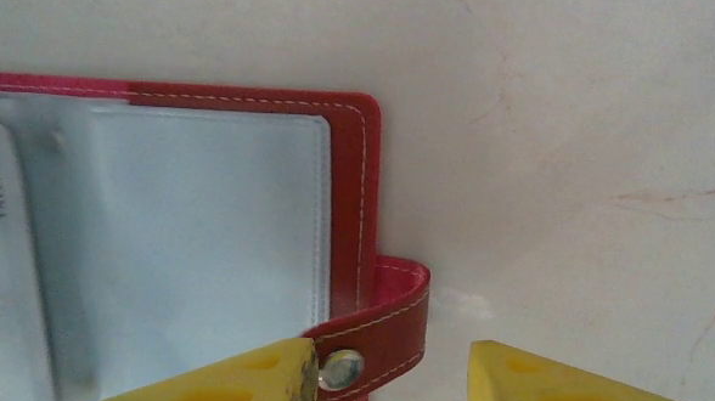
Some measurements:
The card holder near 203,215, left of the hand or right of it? To center on the card holder near 203,215, the arm must translate left.
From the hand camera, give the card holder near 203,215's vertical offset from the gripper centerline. In the gripper frame, the vertical correction needed to align with the card holder near 203,215 is 1.3 centimetres up.
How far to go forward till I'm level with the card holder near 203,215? In the pointing direction, the distance still to close between the jaws and the card holder near 203,215 is 3.6 centimetres.
